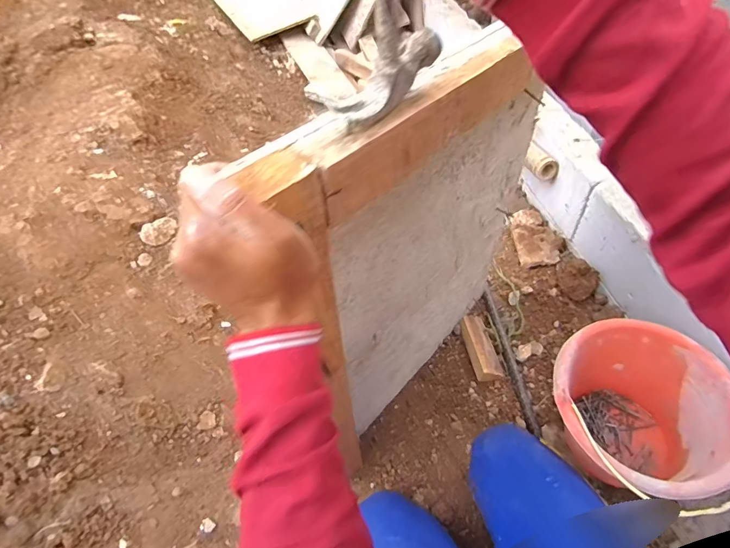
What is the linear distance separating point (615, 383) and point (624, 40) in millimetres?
807

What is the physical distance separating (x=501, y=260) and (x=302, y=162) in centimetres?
94.9

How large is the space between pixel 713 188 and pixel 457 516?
2.411 feet

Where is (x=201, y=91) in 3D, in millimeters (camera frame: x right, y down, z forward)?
(-520, -585, 1382)

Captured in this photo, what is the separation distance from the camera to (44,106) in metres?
1.259

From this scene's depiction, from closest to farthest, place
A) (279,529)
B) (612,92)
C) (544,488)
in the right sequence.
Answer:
1. (612,92)
2. (279,529)
3. (544,488)

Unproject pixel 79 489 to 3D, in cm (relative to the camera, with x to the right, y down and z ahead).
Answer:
(-43.9, 33.4, 68.1)

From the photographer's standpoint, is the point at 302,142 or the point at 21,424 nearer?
the point at 302,142

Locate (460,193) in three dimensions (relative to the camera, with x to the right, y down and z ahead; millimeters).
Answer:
(142, -118, 598)

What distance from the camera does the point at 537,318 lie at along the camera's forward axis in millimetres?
1010

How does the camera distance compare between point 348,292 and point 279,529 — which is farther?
point 348,292

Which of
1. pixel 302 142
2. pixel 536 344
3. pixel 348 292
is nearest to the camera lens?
pixel 302 142

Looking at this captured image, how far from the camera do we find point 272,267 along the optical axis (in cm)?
26.0

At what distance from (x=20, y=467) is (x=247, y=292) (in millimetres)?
667

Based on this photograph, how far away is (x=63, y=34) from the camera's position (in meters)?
1.422

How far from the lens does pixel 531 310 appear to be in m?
1.024

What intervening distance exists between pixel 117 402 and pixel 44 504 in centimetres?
16.8

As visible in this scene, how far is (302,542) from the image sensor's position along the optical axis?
0.868ft

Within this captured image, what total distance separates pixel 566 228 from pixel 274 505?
1082 millimetres

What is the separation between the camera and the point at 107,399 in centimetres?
77.0

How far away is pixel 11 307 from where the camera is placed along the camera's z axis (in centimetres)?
84.5

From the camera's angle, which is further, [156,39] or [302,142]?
[156,39]

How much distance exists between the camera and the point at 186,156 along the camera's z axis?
44.89 inches
